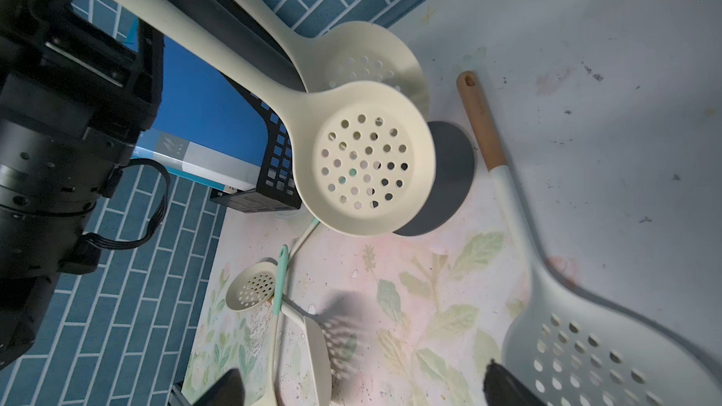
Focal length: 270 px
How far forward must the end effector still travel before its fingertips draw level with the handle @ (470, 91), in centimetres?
26.9cm
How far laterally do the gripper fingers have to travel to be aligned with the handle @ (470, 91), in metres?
0.125m right
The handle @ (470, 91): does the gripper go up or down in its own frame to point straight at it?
up
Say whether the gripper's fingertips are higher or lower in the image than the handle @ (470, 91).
lower
